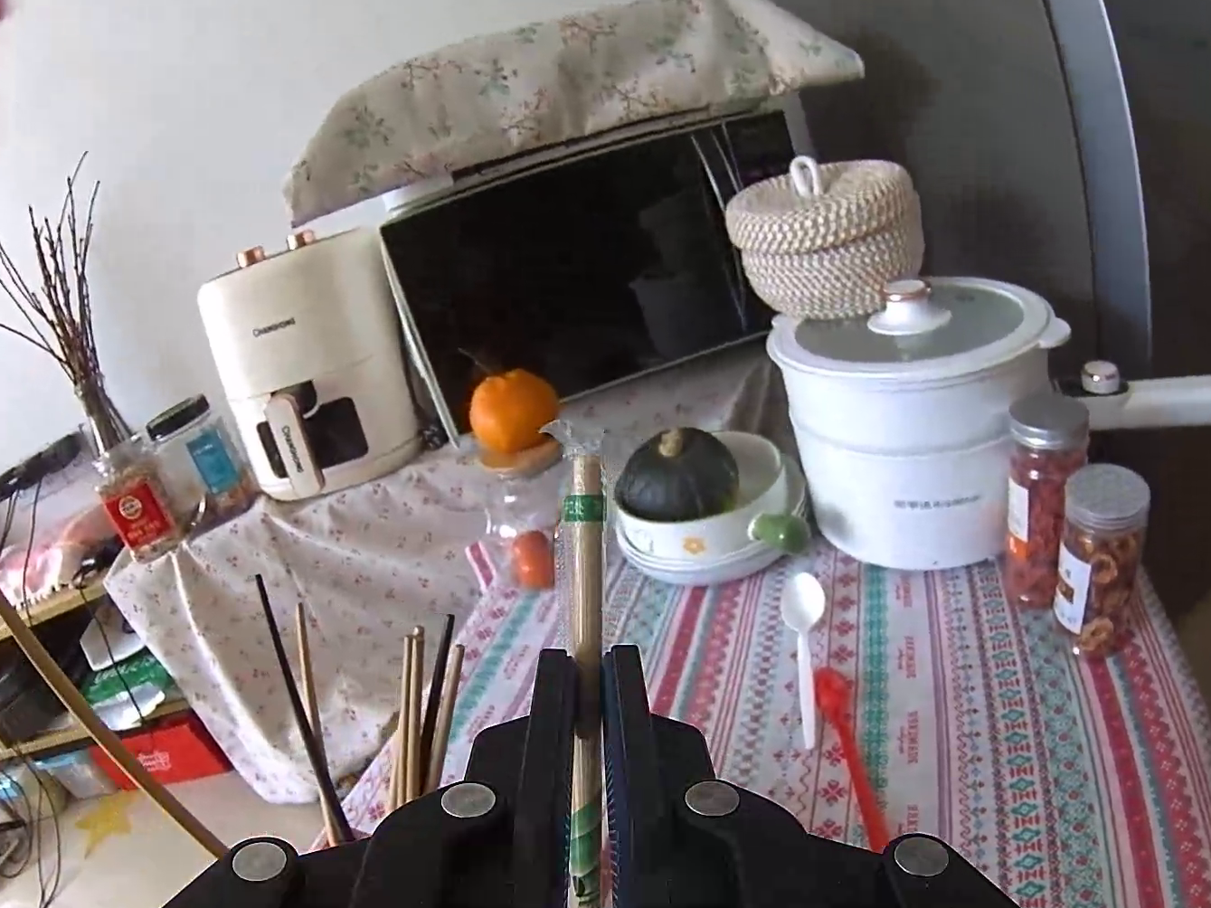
(1) How wide is the squash at (x=683, y=474) where the fingers would close on it (centimeters)?
Solution: 10.2 cm
(2) Which is nearer to us in this shot, the white pot at (x=899, y=396) or the squash at (x=683, y=474)?
Solution: the white pot
